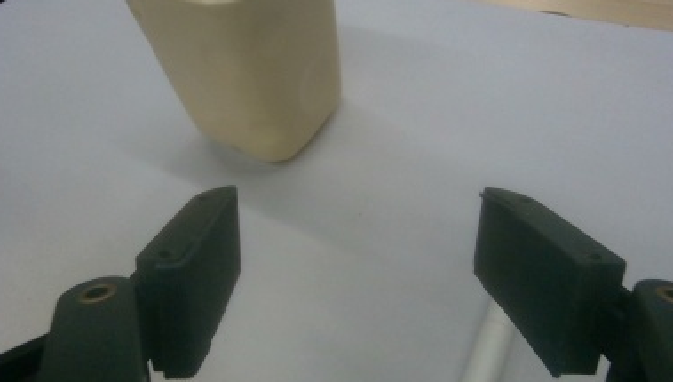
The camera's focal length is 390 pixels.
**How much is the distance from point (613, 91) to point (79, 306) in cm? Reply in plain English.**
Point (79, 306) lies at a distance from point (613, 91) of about 30.3cm.

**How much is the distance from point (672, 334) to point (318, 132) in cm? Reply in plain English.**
Point (318, 132) lies at a distance from point (672, 334) of about 21.8cm.

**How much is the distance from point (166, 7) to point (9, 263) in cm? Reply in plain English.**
Point (9, 263) lies at a distance from point (166, 7) of about 18.1cm.

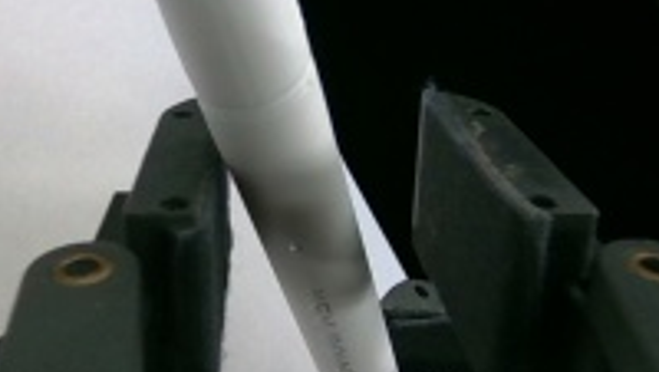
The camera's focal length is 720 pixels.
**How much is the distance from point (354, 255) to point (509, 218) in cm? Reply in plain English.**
Point (509, 218) lies at a distance from point (354, 255) of about 4.0cm.

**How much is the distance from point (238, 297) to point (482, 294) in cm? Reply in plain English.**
Point (482, 294) lies at a distance from point (238, 297) of about 21.5cm.

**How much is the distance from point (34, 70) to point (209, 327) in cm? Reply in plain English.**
Point (209, 327) lies at a distance from point (34, 70) of about 17.8cm.

